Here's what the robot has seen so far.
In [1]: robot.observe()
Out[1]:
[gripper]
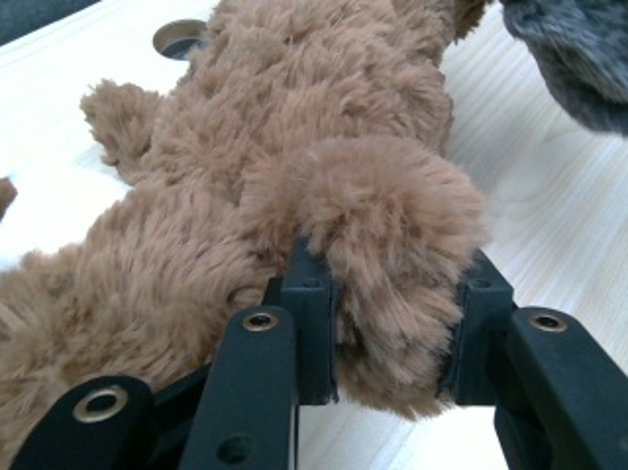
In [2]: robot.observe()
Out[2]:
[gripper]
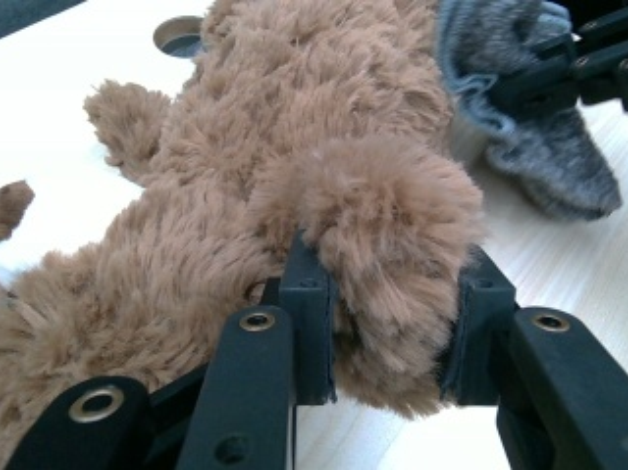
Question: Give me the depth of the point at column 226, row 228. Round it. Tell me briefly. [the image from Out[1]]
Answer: Close to 12 centimetres.

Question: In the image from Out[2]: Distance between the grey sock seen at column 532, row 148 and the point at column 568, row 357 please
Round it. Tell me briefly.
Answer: About 18 centimetres apart.

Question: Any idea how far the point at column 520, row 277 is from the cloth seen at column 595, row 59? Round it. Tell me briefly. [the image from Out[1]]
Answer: Close to 12 centimetres.

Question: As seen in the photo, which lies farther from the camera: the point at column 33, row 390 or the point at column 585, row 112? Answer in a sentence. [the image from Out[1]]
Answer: The point at column 585, row 112 sits farther back.

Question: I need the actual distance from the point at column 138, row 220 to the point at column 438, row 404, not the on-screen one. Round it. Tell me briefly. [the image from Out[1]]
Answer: Roughly 10 centimetres.

